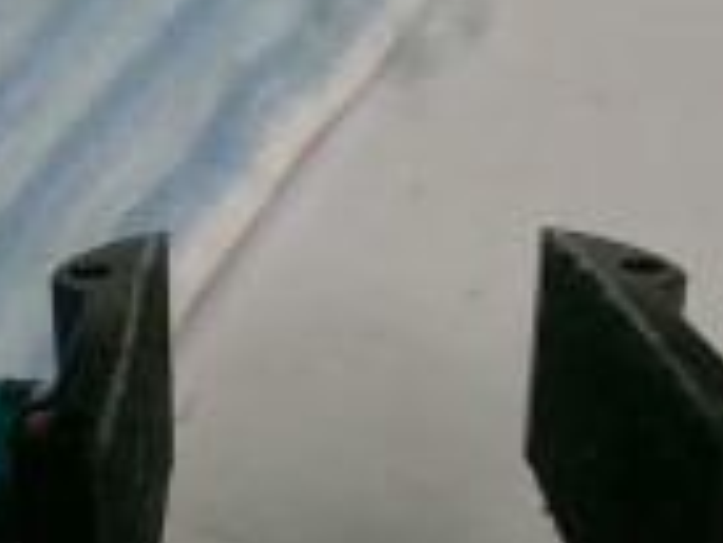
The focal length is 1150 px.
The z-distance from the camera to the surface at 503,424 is 5.6 inches.
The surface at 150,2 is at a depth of 7.5 inches.
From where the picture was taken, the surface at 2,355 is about 5.9 inches away.
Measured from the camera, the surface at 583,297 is 3.7 inches away.
